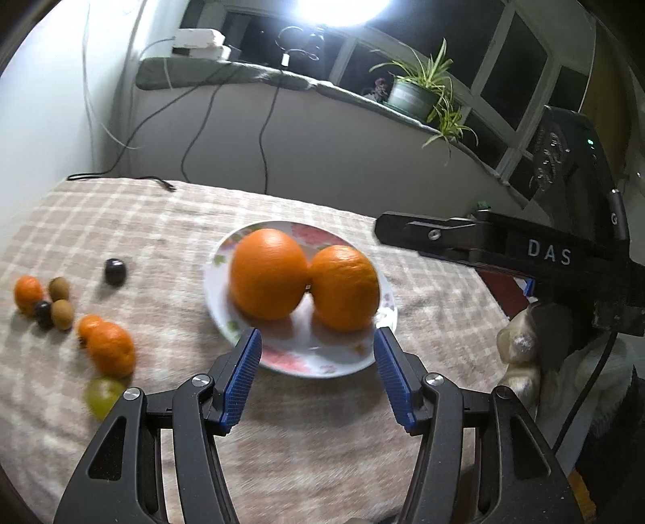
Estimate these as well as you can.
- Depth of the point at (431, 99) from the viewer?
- Around 53.2 cm
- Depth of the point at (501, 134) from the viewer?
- Around 130.1 cm
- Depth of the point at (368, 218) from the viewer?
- Around 42.6 cm
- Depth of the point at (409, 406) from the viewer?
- Around 6.5 cm
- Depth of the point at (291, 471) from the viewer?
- Around 12.4 cm
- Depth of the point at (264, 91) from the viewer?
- Around 43.9 cm
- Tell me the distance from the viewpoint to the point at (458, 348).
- Around 26.1 cm
